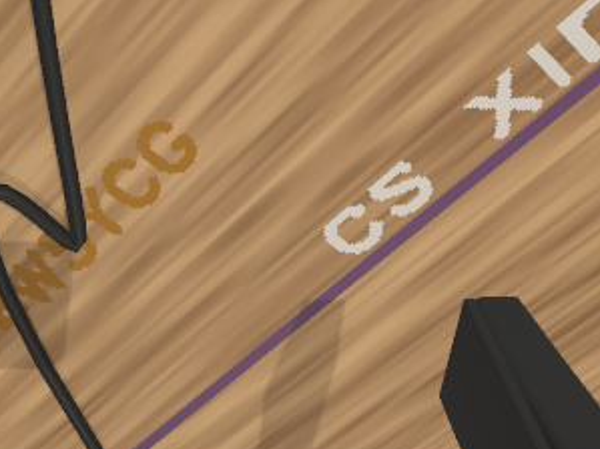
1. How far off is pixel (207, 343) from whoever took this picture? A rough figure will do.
Around 254 mm
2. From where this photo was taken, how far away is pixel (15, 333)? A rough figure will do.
Around 243 mm
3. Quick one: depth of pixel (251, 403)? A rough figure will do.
Around 269 mm
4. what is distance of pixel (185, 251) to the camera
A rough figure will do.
Around 237 mm
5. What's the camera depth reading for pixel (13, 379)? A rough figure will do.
Around 251 mm
